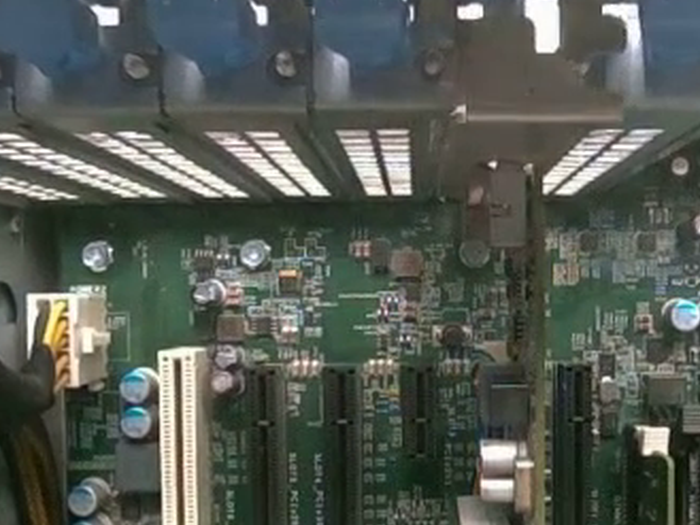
How much further from the lens than point (7, 20) is point (622, 351)? Reply in plain English. 10.9 cm, approximately.
Would you say point (269, 513) or point (32, 139) is farther from the camera? Reply in plain English. point (269, 513)
How far does the camera sit from point (539, 137)? Reply in plain English. Estimated at 12.8 cm.
Tell me the distance between point (539, 137) and point (7, 20). Reply in plain English. About 7.4 cm apart.
In this picture, how far from the camera is point (245, 124)? Reply in plain English. Maybe 12.8 cm.
